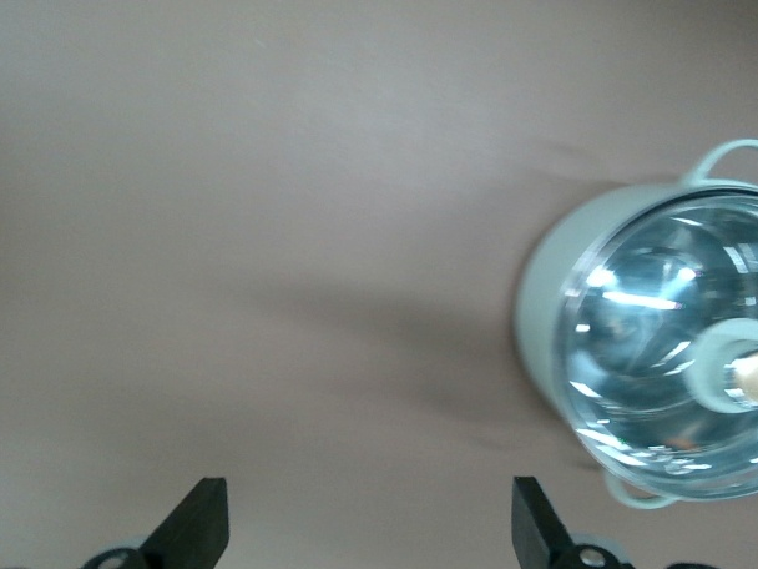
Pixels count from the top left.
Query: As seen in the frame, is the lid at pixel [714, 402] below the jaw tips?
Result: no
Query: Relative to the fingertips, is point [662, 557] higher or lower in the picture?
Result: lower
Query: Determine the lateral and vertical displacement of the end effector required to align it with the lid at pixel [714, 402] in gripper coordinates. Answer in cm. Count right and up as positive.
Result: [23.3, -2.3]
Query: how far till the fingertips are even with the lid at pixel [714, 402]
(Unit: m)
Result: 0.176
